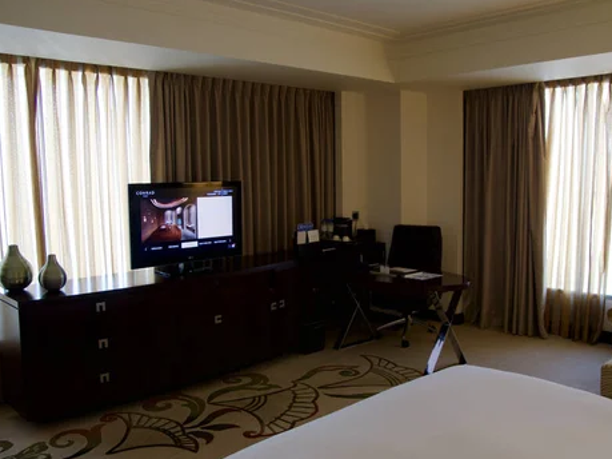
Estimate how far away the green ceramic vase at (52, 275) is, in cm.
343.9
